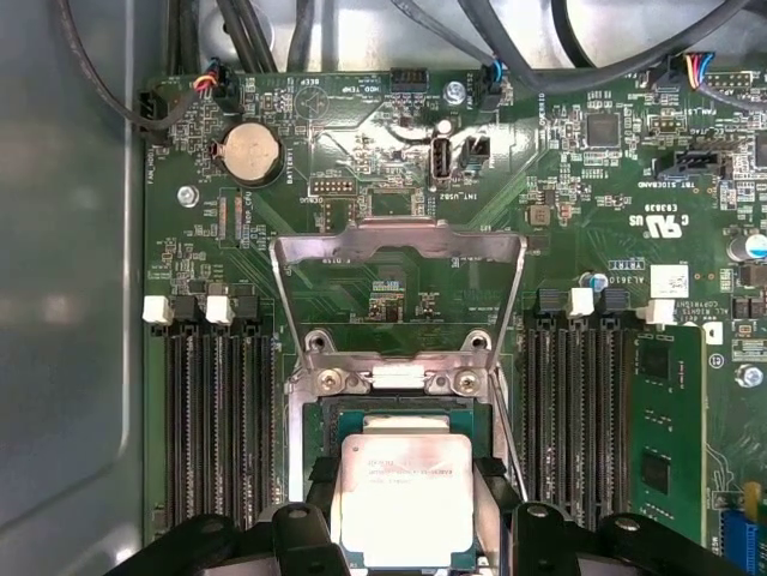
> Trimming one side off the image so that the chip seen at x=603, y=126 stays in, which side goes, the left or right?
left
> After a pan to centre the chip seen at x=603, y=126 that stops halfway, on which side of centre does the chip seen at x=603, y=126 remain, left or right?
right
